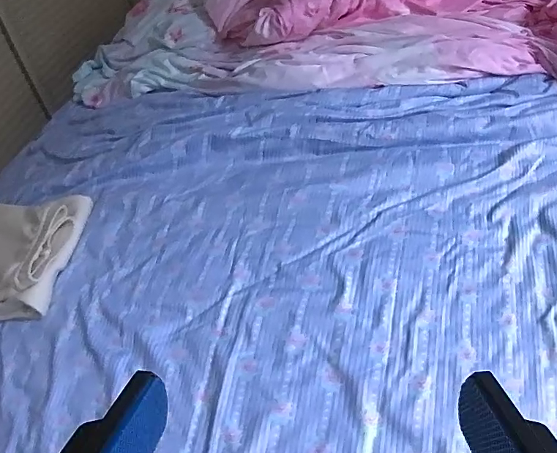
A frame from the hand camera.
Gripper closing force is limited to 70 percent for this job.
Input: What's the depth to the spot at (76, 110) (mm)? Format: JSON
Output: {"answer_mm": 1131}
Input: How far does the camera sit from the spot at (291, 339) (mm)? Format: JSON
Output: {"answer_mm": 527}
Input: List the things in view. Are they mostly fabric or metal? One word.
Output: Fabric
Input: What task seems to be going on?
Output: The gripper seems to be handling or tidying fabric items on a bed.
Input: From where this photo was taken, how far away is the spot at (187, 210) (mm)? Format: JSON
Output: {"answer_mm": 713}
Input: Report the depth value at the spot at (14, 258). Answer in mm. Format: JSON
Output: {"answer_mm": 677}
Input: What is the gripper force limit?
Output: The gripper closing force is limited to 70 percent.
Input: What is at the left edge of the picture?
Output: It is a folded piece of beige cloth.
